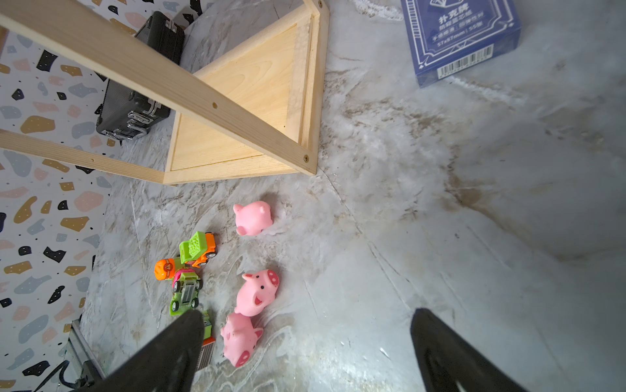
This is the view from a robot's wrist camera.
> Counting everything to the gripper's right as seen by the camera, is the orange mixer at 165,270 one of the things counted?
no
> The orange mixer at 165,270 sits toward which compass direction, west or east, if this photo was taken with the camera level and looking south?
east
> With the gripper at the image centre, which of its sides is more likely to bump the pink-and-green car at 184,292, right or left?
left
